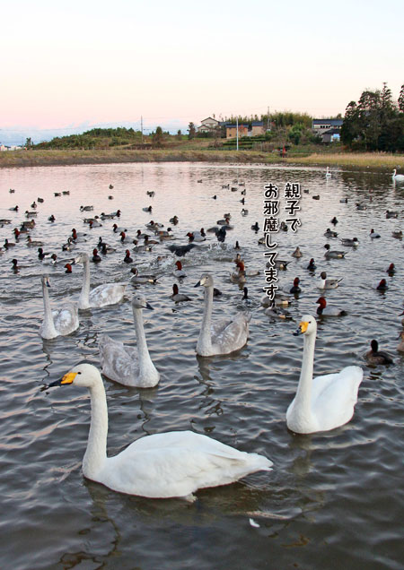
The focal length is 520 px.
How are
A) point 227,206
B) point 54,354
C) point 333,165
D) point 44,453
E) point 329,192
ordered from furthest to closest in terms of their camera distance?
point 333,165
point 329,192
point 227,206
point 54,354
point 44,453

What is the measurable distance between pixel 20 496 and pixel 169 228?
743 inches

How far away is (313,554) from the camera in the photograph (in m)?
5.52

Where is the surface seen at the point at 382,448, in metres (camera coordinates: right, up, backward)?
(2.54, -2.31, -7.34)

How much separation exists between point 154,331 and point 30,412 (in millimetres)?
4151

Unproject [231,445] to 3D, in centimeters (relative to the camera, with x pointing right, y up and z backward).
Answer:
(41, -228, -735)

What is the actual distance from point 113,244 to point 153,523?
59.1 ft

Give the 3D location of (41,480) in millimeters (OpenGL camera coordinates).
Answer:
(-2081, -2547, -6742)

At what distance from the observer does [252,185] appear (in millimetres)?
49250

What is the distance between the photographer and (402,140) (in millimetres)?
78375

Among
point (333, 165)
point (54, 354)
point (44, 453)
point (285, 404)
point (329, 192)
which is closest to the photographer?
point (44, 453)

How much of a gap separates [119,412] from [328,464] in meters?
3.39

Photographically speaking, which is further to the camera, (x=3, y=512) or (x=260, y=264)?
(x=260, y=264)

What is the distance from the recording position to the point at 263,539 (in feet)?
18.7

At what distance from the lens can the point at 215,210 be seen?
34.0 meters

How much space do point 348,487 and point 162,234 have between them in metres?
18.1

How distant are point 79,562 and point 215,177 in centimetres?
5750

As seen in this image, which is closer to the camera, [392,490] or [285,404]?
[392,490]

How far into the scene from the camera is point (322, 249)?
21500 mm

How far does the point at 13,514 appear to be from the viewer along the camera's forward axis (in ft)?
20.1

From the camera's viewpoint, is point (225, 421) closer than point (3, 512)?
No

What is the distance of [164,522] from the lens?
598 centimetres

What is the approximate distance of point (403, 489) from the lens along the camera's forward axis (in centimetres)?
650
